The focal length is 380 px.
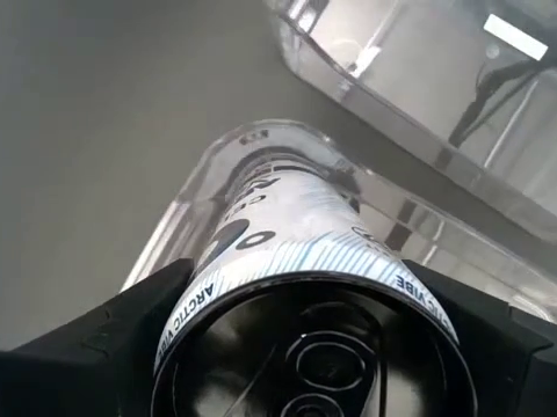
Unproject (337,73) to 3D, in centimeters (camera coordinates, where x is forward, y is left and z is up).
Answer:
(22.5, -3.5, 8.0)

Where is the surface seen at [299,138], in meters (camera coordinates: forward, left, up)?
(0.229, -0.013, 0.042)

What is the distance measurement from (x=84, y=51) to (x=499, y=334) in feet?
0.841

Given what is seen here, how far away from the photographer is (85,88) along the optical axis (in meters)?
0.230

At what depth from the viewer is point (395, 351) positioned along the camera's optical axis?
0.222 feet

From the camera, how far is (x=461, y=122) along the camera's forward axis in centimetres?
22.7

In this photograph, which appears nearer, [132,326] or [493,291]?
[132,326]

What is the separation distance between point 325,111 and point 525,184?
0.128m

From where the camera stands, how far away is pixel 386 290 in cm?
6.4

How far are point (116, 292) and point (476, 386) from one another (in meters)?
0.226

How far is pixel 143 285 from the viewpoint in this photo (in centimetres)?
8.4

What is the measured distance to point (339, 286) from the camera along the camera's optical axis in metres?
0.064

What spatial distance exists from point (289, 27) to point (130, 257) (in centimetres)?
17.4

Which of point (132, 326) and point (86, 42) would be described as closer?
point (132, 326)

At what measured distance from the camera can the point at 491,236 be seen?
9.21 inches

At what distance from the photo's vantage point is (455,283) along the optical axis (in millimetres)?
87
